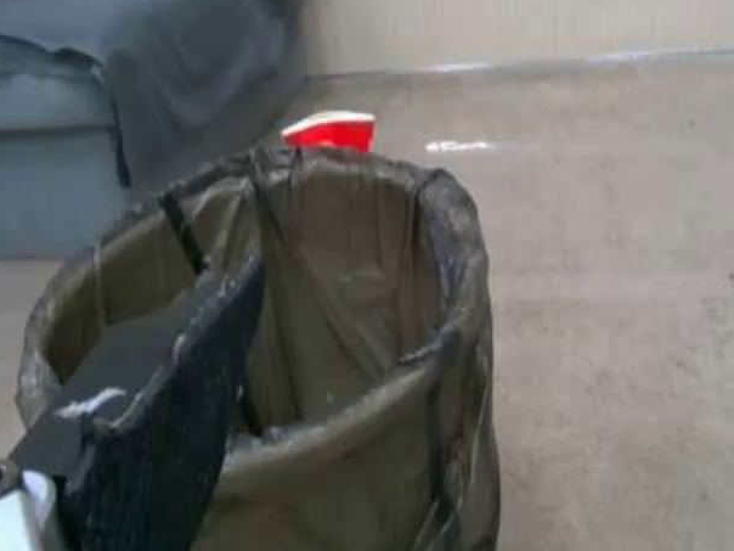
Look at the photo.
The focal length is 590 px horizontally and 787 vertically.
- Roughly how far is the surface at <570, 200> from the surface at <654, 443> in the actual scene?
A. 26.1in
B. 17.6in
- B
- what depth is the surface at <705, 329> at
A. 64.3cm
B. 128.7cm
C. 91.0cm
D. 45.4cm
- A
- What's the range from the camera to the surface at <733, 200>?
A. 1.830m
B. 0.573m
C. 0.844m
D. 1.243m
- C
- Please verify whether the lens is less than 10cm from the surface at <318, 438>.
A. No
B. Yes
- A
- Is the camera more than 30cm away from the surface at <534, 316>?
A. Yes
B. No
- A
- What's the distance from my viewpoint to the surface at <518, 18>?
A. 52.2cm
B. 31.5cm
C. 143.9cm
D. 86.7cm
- C
